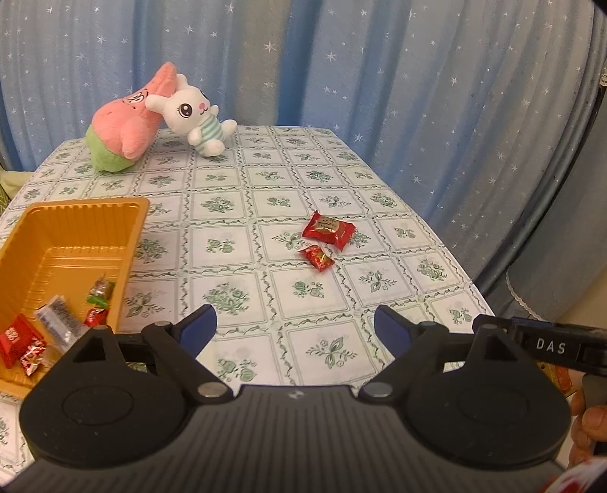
Does the spot at (x=320, y=90) lie farther from the camera than the small candy at pixel (x=317, y=257)?
(A) No
(B) Yes
(B) Yes
How distant is the white bunny plush at pixel (x=194, y=118) from the blue starry curtain at pixel (x=379, y=76)?
(A) 59.0 centimetres
(B) 88.2 centimetres
(A) 59.0 centimetres
Say how far the table at pixel (x=266, y=190) is from the larger packet at pixel (x=328, y=230).
(A) 5.3 centimetres
(B) 15.0 centimetres
(C) 25.2 centimetres
(D) 8.9 centimetres
(B) 15.0 centimetres
